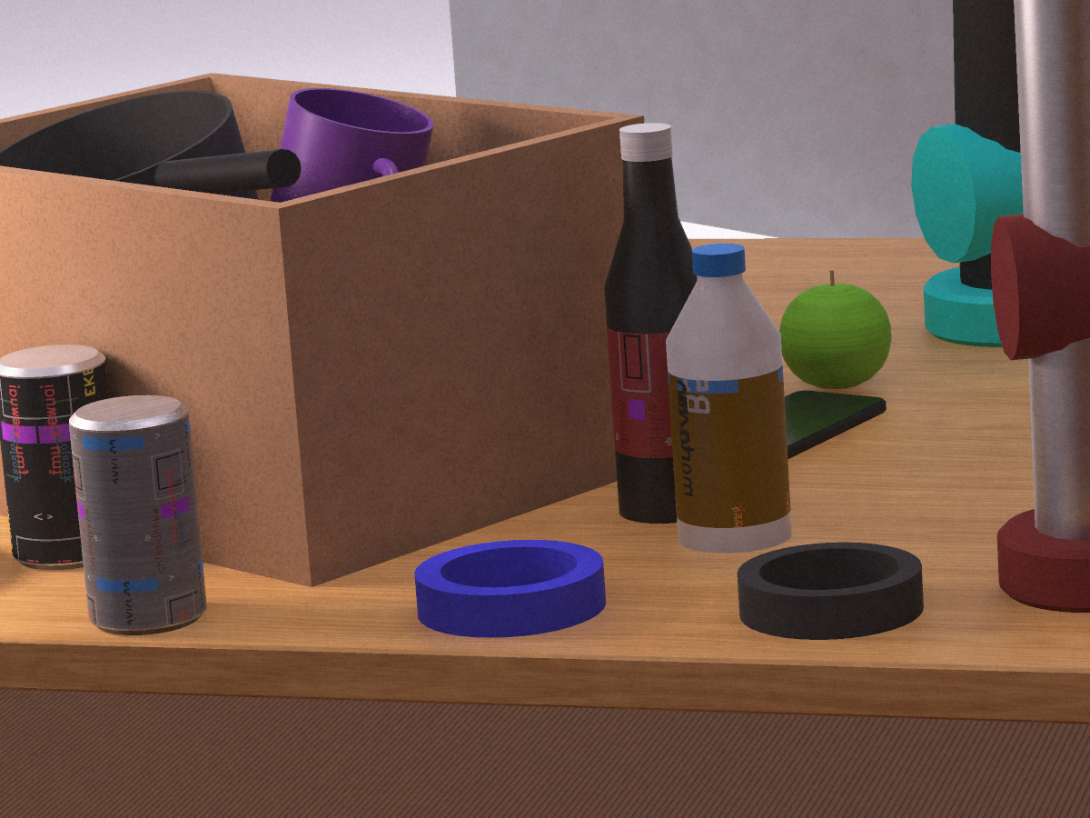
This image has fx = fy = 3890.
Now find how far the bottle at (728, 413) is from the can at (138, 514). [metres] 0.34
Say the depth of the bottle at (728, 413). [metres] 2.20
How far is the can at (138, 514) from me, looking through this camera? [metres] 2.13
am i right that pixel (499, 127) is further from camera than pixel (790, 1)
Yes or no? no
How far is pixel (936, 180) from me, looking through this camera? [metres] 2.67
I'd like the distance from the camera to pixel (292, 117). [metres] 2.37
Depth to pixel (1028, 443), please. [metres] 2.41
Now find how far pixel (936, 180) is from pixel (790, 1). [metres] 4.57
